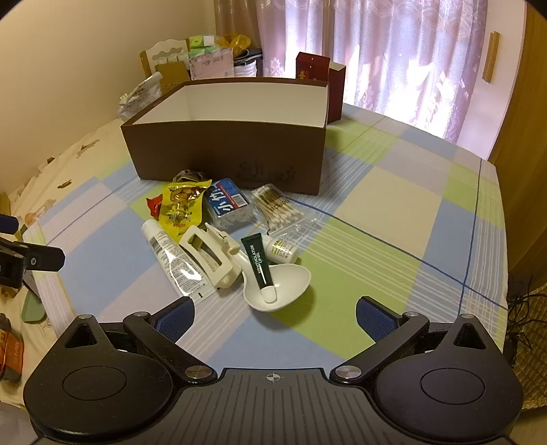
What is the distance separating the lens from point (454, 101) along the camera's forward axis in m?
1.016

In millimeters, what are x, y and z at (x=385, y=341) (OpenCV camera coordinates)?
(35, 33, 70)

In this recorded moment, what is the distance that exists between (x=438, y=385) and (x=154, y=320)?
9.9 cm

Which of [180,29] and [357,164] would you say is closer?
[357,164]

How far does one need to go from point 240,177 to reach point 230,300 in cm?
20.3

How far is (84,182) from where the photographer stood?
45.3cm

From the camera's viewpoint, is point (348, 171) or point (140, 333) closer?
point (140, 333)

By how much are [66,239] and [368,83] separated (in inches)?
64.27

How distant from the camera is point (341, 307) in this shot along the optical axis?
27.4 cm

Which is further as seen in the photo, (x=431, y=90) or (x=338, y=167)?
(x=431, y=90)

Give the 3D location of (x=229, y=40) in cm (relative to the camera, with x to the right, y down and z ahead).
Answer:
(-31.9, -141.5, 142.6)

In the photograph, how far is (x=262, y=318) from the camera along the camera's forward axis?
0.267 metres

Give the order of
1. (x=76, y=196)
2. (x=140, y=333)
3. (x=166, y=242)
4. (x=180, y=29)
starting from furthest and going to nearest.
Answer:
(x=180, y=29), (x=76, y=196), (x=166, y=242), (x=140, y=333)

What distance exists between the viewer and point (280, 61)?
1494 mm

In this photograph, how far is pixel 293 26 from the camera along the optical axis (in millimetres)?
1230

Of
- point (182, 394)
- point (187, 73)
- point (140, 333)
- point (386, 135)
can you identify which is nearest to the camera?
point (182, 394)

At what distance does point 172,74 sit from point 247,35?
0.828 m

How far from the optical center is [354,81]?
4.360 ft

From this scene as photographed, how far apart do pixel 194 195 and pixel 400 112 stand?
149.7 cm

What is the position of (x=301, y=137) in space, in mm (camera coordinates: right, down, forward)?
(37, -133, 324)

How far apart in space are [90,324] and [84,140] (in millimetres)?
1849

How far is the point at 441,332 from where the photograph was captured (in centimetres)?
7.5

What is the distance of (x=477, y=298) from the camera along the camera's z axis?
0.864 feet
